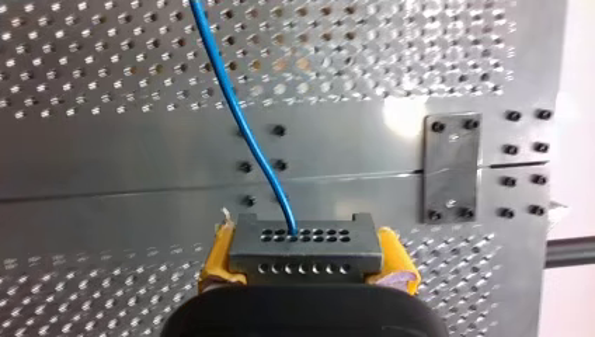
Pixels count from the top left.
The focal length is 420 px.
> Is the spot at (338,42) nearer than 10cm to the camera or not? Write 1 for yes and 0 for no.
0
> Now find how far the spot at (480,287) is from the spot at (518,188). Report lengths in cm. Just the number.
10.2
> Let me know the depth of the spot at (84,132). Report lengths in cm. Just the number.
35.0
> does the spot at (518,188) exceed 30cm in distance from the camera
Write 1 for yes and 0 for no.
1
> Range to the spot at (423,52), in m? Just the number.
0.363
